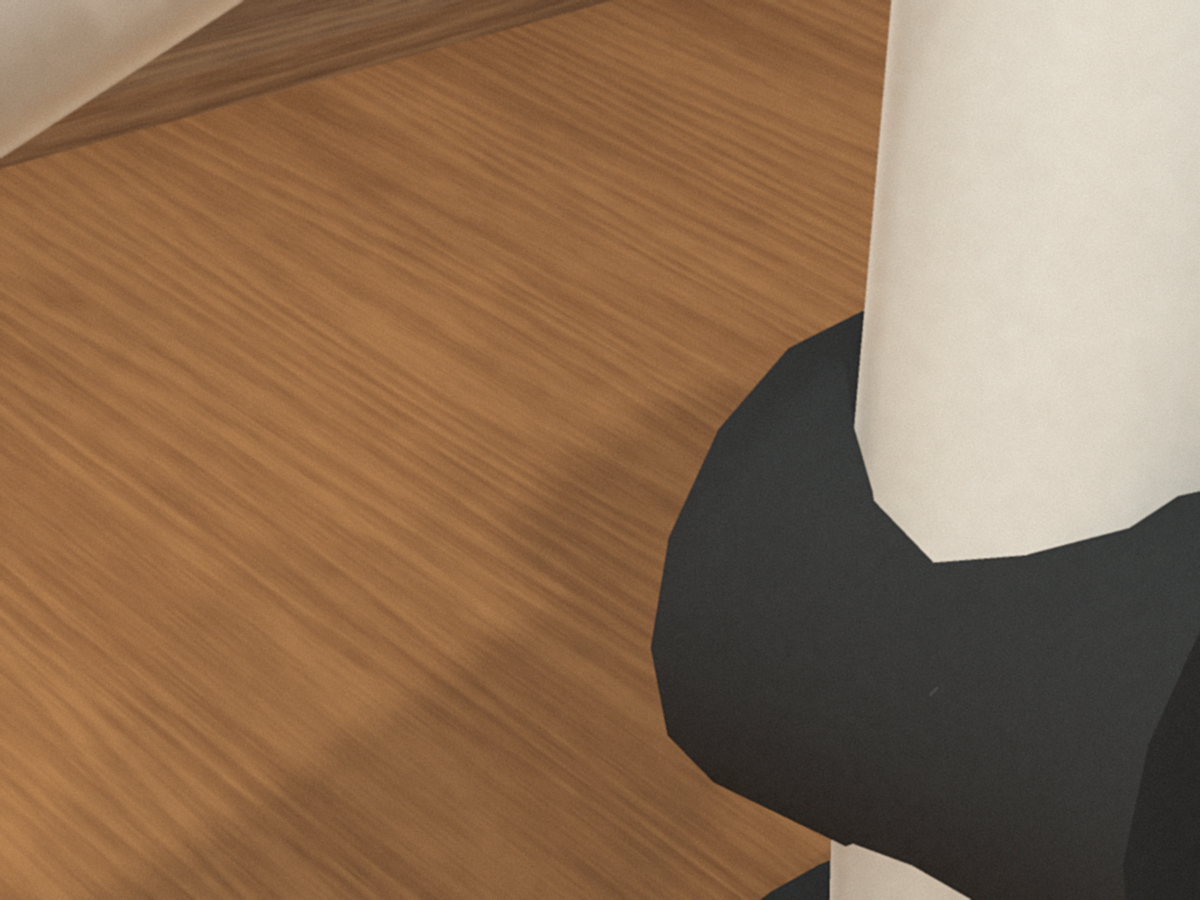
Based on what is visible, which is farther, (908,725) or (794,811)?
(794,811)

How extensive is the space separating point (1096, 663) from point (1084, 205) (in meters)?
0.08

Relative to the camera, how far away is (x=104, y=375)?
3.433 ft

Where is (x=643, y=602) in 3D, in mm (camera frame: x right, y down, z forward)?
(11, 40, 925)

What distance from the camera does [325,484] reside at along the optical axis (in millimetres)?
985

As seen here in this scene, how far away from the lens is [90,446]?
3.302 ft

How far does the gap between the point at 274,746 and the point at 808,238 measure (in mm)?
332

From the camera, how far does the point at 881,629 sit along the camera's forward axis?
0.64 m

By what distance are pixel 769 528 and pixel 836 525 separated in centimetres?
1.4

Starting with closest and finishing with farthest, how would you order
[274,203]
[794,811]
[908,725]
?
[908,725], [794,811], [274,203]

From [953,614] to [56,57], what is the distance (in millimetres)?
276

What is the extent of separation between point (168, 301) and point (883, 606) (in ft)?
1.63

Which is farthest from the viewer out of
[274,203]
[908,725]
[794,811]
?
[274,203]

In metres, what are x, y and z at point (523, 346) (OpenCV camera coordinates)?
(-0.023, -0.031, 1.061)

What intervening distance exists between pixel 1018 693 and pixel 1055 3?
0.397ft

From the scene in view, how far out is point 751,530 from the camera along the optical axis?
657 mm

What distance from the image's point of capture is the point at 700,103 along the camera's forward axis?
1230 millimetres

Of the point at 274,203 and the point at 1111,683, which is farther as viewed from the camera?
the point at 274,203

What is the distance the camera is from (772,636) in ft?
2.14

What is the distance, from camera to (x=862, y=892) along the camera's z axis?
2.227ft

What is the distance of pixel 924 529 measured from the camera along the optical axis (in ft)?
2.08

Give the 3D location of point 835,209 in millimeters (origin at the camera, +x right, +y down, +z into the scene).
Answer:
(77, -78, 1148)
